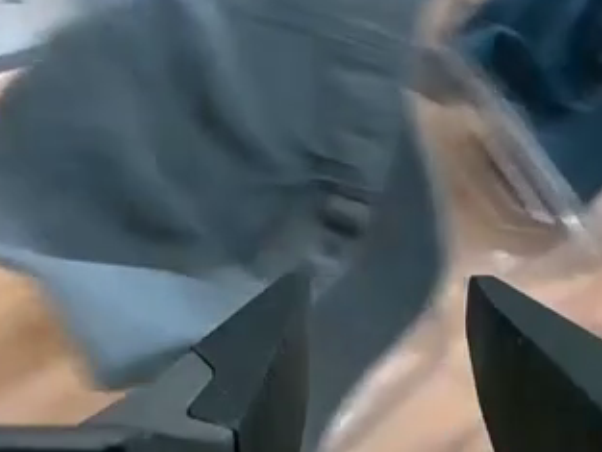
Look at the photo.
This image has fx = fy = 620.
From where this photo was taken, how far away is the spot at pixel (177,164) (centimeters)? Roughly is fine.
About 23 cm.

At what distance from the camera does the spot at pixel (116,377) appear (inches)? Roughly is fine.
About 7 in.

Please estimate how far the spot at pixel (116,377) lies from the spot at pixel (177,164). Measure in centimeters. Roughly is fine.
About 9 cm.

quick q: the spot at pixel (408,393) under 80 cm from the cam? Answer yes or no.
Yes.

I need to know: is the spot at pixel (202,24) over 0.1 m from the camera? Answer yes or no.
Yes.

